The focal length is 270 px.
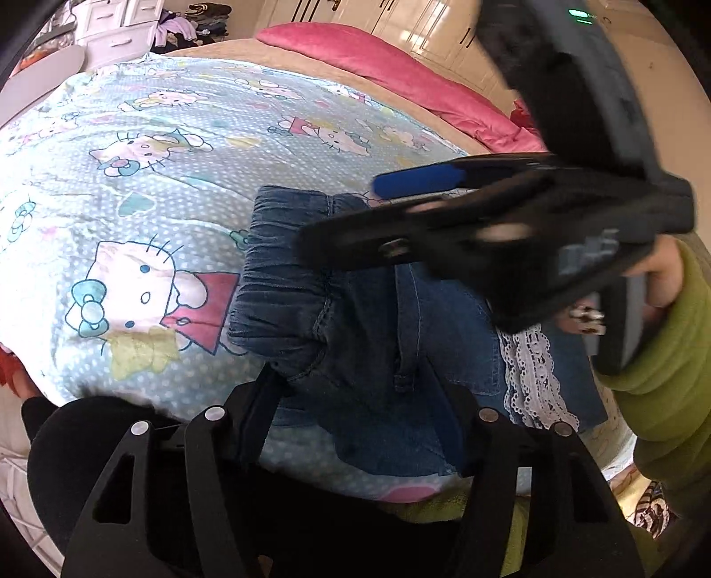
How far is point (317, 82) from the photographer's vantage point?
0.467 m

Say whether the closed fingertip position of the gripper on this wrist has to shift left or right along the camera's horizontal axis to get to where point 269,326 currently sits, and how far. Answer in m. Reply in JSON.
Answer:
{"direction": "left", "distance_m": 0.029}

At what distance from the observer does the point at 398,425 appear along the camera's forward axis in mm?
105

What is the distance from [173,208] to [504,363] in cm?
25.7

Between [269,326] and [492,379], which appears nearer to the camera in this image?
[269,326]

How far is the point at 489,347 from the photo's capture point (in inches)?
6.72

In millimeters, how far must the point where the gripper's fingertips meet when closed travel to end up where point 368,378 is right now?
30

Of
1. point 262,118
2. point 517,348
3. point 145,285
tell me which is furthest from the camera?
point 262,118

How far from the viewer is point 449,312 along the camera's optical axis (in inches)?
6.09

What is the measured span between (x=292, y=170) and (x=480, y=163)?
0.551 ft

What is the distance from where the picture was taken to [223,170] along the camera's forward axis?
0.194m

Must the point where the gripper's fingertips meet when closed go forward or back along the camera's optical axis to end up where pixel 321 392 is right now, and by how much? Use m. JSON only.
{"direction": "back", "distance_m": 0.032}

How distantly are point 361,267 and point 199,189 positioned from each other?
0.509ft

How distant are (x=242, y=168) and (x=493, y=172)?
0.194 metres

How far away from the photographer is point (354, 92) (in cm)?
47.9

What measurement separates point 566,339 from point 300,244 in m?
0.289

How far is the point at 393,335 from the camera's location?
11.3cm

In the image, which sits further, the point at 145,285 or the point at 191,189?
the point at 191,189

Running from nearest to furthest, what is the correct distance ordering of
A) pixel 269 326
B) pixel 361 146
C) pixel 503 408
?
pixel 269 326, pixel 503 408, pixel 361 146

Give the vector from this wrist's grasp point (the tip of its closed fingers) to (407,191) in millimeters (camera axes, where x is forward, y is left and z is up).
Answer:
(15, -31, 92)

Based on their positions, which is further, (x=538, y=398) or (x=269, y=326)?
(x=538, y=398)

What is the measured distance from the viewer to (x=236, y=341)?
0.093 m

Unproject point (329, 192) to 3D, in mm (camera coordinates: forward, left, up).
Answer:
(230, 21, 89)

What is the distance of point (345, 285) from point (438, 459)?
0.097m

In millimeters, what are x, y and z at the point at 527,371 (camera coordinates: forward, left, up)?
(169, -131, -59)

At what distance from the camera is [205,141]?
0.692ft

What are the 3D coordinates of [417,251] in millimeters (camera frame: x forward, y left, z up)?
(82, -20, 13)
